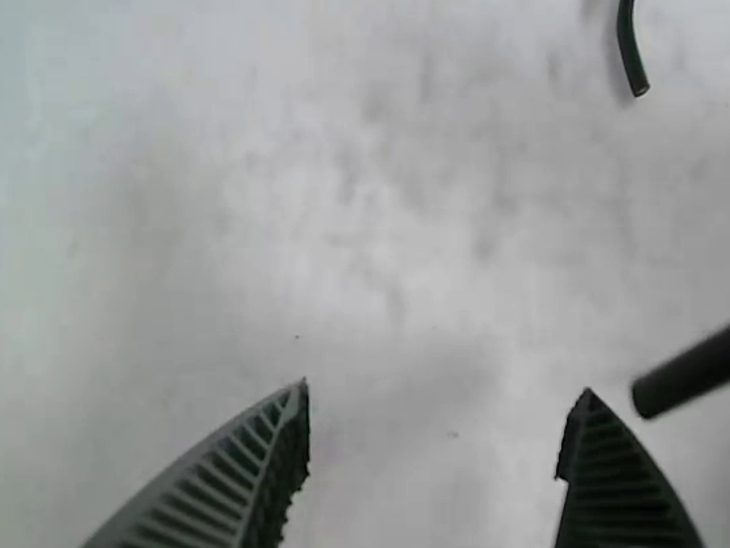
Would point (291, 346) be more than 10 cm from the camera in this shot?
yes
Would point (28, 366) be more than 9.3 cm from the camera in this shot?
yes
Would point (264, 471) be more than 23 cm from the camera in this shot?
no
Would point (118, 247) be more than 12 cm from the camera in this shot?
yes
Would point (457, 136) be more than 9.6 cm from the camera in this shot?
yes
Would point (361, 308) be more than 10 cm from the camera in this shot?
yes
